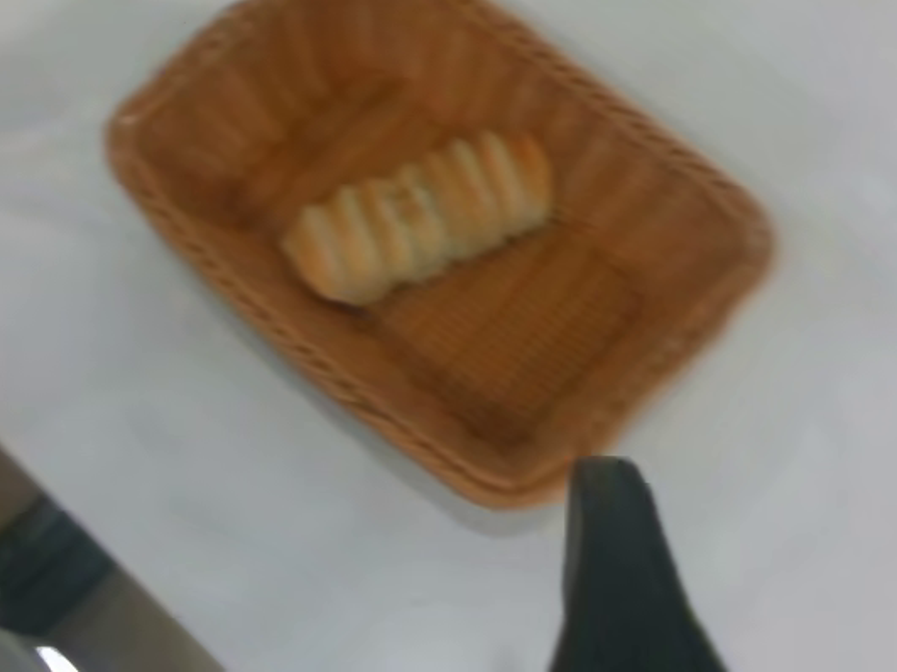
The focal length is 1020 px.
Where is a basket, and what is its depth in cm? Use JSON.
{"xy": [200, 235], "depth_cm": 49.9}
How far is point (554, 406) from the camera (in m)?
0.534
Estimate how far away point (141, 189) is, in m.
0.499
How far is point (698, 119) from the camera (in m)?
0.610
